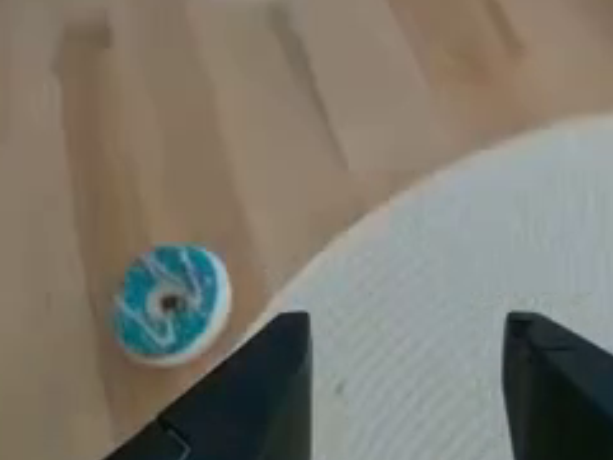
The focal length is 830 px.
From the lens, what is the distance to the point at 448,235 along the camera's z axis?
0.308m

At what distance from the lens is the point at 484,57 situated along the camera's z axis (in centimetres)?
34.1

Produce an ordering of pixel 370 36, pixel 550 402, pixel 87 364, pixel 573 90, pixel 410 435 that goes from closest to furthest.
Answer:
pixel 550 402 < pixel 410 435 < pixel 573 90 < pixel 87 364 < pixel 370 36

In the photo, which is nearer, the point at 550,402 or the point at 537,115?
the point at 550,402

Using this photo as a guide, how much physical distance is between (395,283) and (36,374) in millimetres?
155

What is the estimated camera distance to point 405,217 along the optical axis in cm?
31.8

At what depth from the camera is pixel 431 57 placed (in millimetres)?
351

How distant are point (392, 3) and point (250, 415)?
32.2 cm

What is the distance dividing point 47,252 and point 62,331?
4.2cm

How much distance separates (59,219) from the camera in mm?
383

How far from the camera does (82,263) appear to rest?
1.204 feet

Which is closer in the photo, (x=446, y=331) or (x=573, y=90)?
(x=446, y=331)

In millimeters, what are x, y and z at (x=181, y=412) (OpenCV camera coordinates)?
(-11, 17, 77)

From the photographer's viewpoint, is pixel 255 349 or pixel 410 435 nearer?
pixel 255 349

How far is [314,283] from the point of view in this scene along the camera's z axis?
1.049 feet

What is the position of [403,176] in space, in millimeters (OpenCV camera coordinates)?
(39, -21, 328)

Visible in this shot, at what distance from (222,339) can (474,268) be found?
0.100 m

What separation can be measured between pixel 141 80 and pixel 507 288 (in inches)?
8.35

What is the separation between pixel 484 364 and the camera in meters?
0.282

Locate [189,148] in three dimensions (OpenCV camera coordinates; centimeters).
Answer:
(-5.2, -3.7, 37.5)

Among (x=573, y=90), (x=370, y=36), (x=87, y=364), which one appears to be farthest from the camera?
(x=370, y=36)

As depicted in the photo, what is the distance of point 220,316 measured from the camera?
1.045 feet

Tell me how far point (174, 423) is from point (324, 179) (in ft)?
0.884
